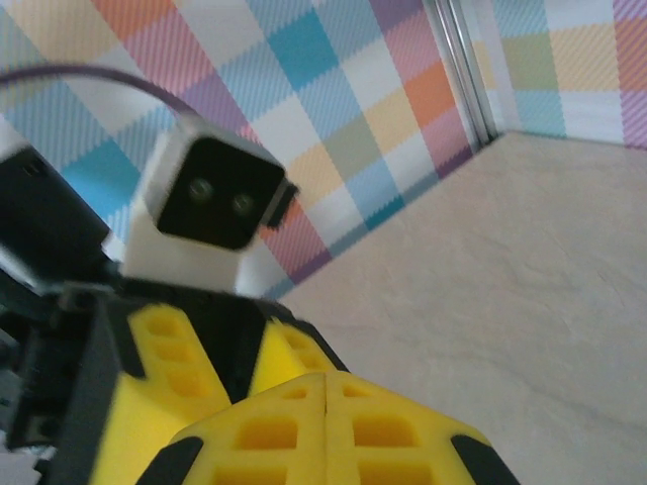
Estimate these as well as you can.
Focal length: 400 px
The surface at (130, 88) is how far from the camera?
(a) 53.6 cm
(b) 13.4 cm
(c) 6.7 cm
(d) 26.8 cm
(a)
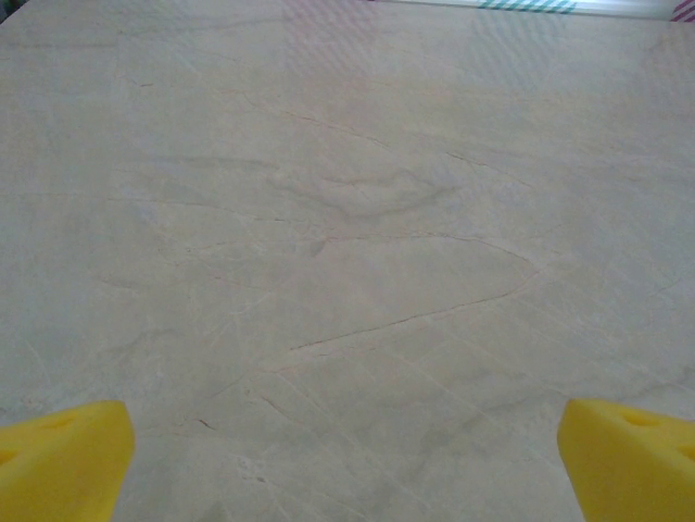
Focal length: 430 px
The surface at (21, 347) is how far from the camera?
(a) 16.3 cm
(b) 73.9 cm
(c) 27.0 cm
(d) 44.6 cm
(a)
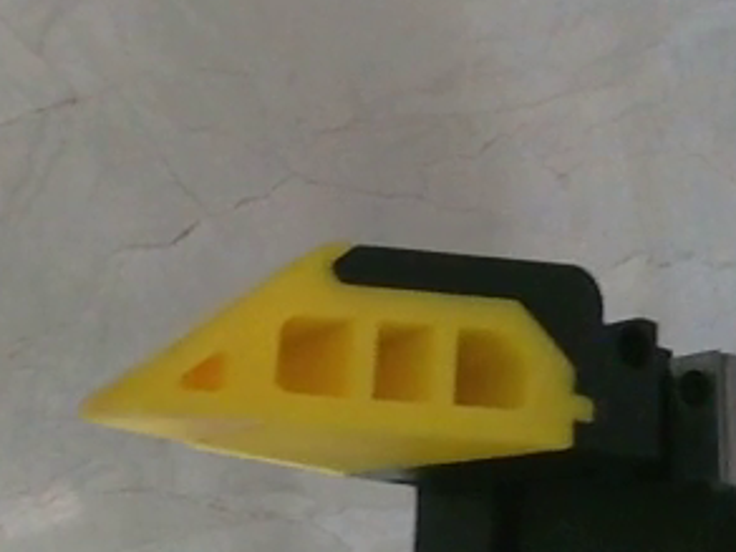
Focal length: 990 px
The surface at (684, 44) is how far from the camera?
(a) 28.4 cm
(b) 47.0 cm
(b)
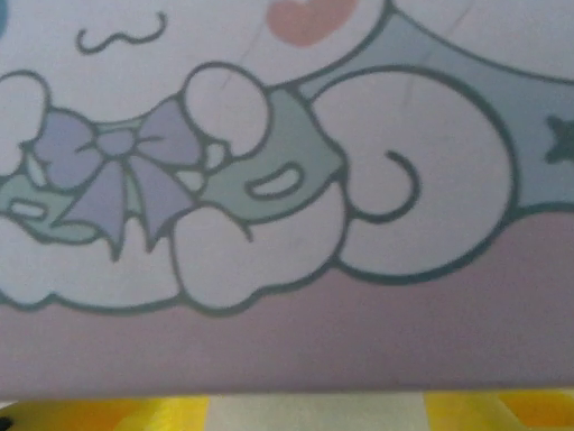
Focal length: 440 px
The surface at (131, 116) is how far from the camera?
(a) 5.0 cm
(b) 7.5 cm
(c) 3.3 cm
(a)
